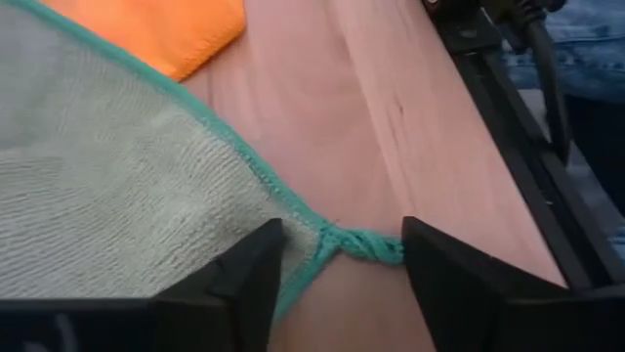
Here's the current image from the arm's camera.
Q1. What is the vertical displacement of the black frame rail @ (508, 127) from the gripper axis in the gripper's frame, in millimetres? Reply in plain English.
A1. That's 34 millimetres up, gripper frame.

Q2. Along the direction of approach, how far does the black frame rail @ (508, 127) lie ahead of the tips, in millimetres? Reply in plain English.
A2. The black frame rail @ (508, 127): 19 millimetres.

Q3. How far must I translate sideways so my jaws align with the black frame rail @ (508, 127), in millimetres? Reply in plain English.
A3. Maybe 61 millimetres right.

